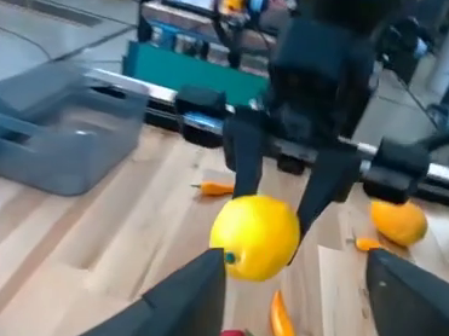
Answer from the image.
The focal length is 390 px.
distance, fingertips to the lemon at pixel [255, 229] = 0.101 m
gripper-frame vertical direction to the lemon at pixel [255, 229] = down
